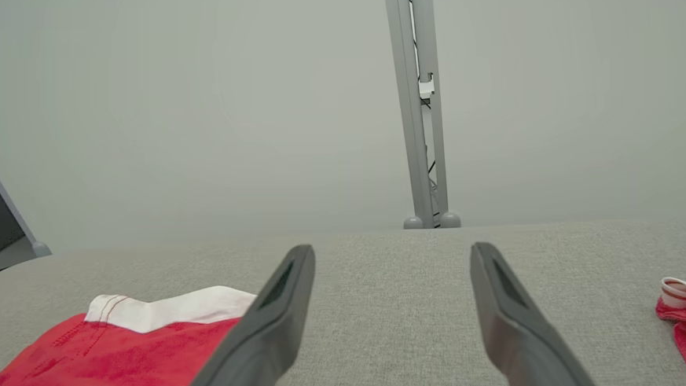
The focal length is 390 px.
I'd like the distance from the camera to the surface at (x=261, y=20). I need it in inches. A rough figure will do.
Roughly 27 inches.

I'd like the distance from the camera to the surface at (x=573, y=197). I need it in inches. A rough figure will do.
Roughly 26 inches.

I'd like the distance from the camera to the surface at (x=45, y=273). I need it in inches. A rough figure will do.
Roughly 23 inches.

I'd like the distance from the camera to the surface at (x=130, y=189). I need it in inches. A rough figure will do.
Roughly 36 inches.

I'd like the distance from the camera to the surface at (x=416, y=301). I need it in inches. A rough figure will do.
Roughly 13 inches.

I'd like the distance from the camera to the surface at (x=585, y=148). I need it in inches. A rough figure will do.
Roughly 25 inches.

